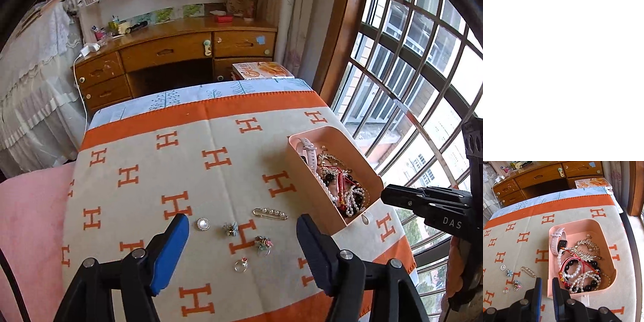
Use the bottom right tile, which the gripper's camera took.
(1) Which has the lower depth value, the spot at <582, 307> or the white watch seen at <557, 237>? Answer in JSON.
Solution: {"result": "spot at <582, 307>"}
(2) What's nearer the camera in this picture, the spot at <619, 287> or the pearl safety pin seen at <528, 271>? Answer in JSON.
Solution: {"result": "spot at <619, 287>"}
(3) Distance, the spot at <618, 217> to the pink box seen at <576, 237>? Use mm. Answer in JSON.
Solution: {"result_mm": 155}
